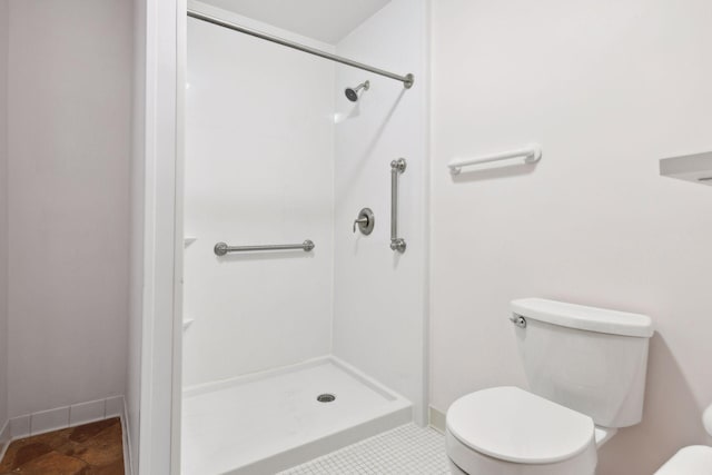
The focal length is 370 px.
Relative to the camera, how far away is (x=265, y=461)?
139 centimetres

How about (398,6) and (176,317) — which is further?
(398,6)

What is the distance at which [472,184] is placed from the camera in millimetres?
1619

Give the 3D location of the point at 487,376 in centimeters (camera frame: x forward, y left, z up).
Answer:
(156, -56, -59)

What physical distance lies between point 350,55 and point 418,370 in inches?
74.8

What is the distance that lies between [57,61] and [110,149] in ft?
1.47

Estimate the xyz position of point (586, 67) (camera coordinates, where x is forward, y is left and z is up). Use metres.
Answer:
(1.25, -0.78, 0.57)

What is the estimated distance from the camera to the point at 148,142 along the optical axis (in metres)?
1.10

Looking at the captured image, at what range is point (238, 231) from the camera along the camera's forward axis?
218 cm

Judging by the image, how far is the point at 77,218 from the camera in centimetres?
185

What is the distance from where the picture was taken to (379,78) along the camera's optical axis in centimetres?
206

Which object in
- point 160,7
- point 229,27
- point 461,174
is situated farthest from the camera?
point 461,174

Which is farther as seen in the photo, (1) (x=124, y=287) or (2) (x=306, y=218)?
(2) (x=306, y=218)

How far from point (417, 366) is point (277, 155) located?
1466mm

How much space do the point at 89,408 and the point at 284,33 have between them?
92.9 inches

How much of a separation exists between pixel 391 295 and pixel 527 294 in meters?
0.75

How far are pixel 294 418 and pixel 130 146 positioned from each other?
1.62 meters

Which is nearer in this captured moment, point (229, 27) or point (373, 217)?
point (229, 27)

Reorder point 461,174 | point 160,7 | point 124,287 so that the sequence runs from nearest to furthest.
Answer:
point 160,7, point 461,174, point 124,287

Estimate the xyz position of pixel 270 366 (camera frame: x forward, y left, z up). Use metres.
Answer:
(2.30, 0.53, -0.80)

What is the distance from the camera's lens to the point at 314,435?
1540 mm

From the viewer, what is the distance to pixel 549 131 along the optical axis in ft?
4.43

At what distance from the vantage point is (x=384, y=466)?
4.83ft
